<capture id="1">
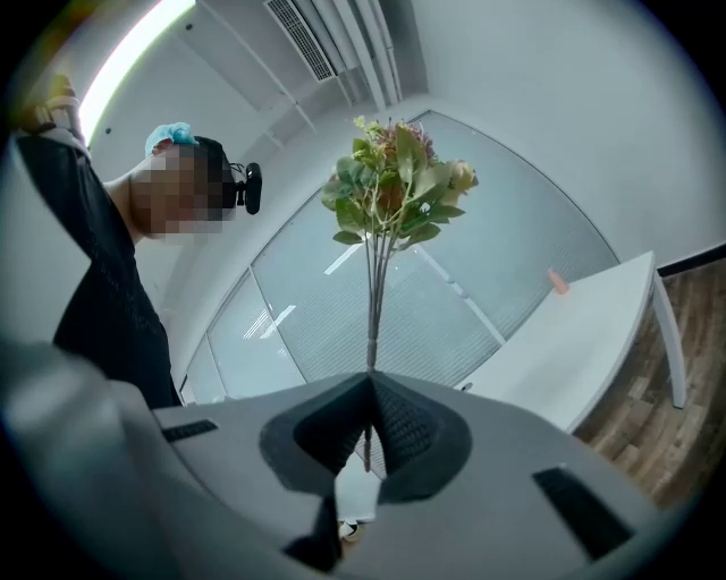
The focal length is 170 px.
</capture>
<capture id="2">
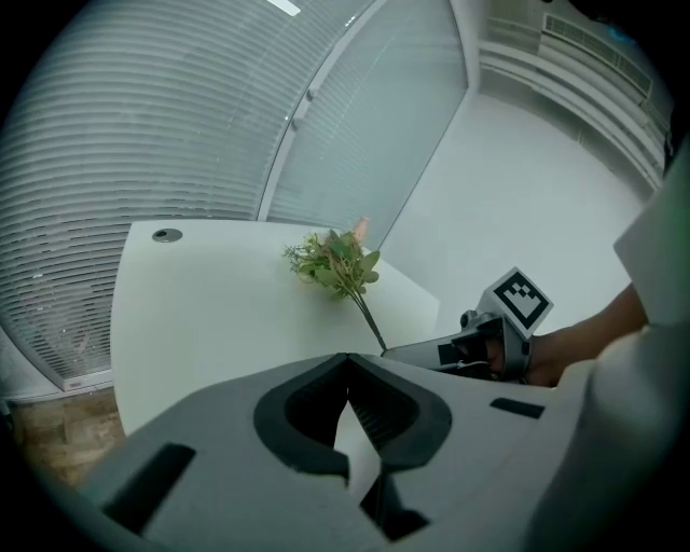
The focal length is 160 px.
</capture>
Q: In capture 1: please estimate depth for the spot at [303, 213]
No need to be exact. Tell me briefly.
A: Approximately 116cm.
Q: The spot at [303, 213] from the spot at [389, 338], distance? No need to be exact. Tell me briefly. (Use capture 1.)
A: 105cm
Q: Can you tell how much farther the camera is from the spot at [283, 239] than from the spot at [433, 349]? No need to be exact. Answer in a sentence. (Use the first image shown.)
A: The gap is 35cm.
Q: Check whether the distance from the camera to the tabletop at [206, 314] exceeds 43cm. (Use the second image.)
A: no
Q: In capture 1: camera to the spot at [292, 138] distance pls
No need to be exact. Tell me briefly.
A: Somewhere near 138cm.
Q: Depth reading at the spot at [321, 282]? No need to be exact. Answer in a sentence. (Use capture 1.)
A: Its depth is about 101cm.
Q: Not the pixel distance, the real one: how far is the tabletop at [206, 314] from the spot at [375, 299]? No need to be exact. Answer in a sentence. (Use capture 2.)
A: That's roughly 36cm.
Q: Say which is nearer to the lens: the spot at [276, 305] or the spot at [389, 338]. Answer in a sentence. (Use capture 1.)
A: Pretty sure it's the spot at [389, 338].
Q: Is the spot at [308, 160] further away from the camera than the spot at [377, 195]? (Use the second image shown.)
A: no
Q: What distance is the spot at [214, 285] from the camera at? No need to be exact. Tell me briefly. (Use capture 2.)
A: Estimated at 23cm.
